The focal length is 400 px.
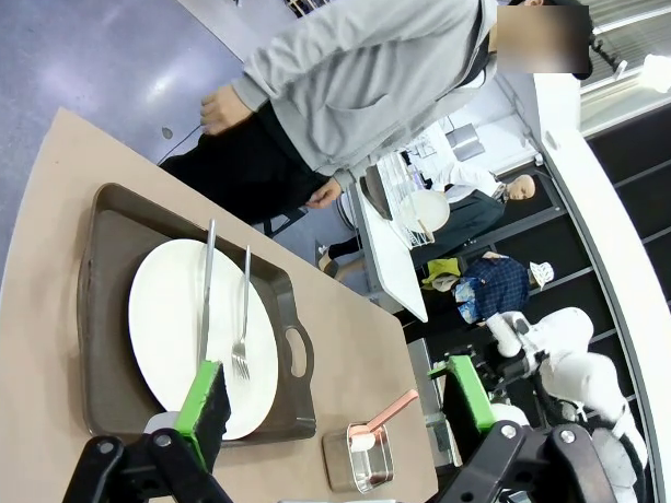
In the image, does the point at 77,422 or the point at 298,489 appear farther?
the point at 298,489

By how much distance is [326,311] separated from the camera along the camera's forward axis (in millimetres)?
833

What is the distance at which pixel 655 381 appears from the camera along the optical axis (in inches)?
114.67

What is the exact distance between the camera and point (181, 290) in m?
0.45

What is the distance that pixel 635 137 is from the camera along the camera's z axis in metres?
3.74

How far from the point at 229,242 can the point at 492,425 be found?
0.50 m

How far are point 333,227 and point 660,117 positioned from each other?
440.1 centimetres

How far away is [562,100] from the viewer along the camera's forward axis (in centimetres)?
363.7

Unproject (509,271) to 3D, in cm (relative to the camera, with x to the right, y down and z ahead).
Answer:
(144.8, 16.4, 308.9)

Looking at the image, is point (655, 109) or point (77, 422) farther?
point (655, 109)

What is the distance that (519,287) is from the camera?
3087mm

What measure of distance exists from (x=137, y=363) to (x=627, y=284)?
14.712 feet

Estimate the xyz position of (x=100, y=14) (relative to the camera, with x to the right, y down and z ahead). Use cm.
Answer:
(-119.5, -121.8, 151.3)

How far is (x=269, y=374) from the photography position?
0.54 meters

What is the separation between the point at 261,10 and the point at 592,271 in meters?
4.61

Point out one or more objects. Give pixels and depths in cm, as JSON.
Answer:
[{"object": "plate", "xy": [169, 319], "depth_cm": 41.9}]

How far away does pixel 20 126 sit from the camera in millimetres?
1032
